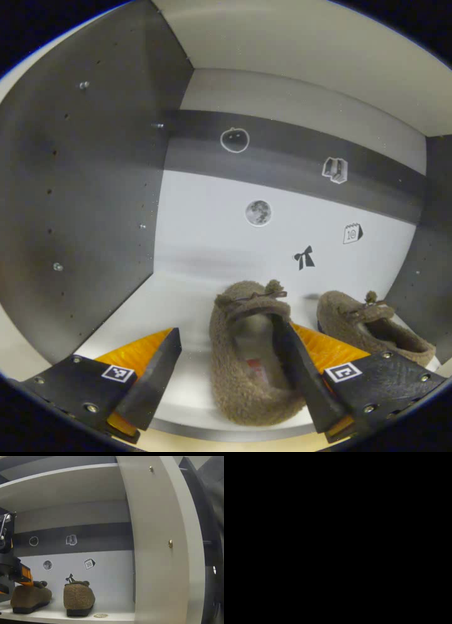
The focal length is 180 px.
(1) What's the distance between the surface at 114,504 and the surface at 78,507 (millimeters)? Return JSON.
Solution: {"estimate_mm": 153}
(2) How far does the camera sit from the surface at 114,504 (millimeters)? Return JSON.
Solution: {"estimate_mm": 711}
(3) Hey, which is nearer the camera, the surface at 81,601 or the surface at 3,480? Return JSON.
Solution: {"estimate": "surface at 81,601"}
